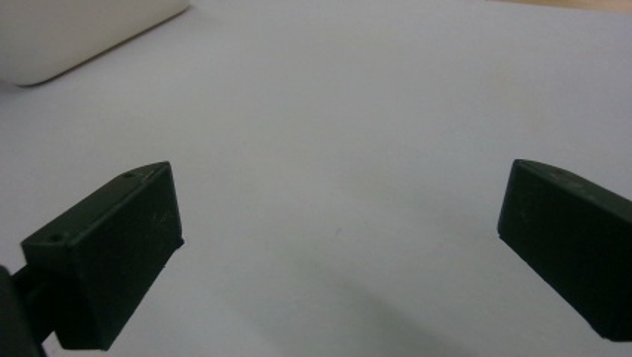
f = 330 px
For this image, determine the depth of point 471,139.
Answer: The camera's distance to point 471,139 comes out to 206 mm.
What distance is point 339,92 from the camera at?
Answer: Relative to the camera, point 339,92 sits at a depth of 261 mm.
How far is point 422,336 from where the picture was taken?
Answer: From the lens, point 422,336 is about 133 mm away.
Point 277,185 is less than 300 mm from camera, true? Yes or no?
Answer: Yes.
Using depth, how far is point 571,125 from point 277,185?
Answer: Measured in 3D, the distance from point 571,125 to point 277,185 is 188 mm.
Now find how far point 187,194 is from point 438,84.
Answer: The vector from point 438,84 to point 187,194 has a length of 202 mm.
